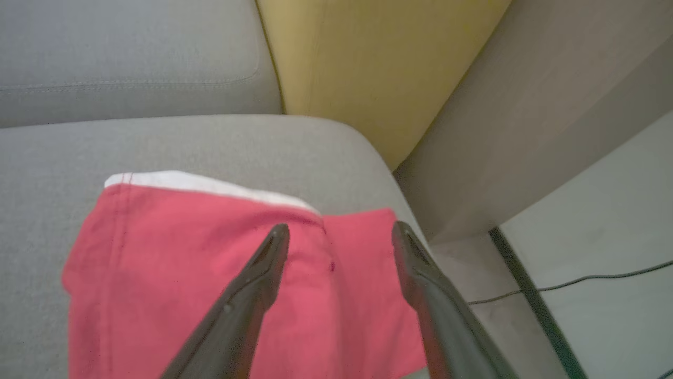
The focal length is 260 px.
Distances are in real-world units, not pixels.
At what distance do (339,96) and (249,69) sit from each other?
0.162 meters

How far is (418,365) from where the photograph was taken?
7.88 inches

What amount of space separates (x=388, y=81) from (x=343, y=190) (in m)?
0.214

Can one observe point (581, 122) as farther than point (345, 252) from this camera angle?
Yes

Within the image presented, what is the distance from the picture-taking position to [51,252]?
0.191 m

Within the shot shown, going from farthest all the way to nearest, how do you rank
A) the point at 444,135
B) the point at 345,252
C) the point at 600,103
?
the point at 444,135 → the point at 600,103 → the point at 345,252

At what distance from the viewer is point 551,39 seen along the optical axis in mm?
349

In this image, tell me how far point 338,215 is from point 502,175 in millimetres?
369

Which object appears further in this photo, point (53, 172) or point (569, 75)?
point (569, 75)

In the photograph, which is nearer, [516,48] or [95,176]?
[95,176]

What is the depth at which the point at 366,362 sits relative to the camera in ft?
0.615

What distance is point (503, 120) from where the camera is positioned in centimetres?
44.3

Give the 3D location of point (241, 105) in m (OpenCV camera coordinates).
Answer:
(-0.154, -0.171, 0.416)

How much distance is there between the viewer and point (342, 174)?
1.040 ft

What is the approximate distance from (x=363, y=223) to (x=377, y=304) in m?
0.079

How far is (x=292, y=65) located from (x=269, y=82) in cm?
4.9

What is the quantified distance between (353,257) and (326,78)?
29.8 centimetres

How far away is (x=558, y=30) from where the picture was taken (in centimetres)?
33.9

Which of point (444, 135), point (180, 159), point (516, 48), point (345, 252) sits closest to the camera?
point (345, 252)

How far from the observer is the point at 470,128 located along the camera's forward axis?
1.650 feet

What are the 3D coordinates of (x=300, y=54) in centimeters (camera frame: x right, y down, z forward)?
(-5.7, -24.4, 40.2)

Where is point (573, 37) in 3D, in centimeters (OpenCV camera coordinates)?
(31.6, -23.1, 32.5)

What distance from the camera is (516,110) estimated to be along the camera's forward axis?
1.378 ft
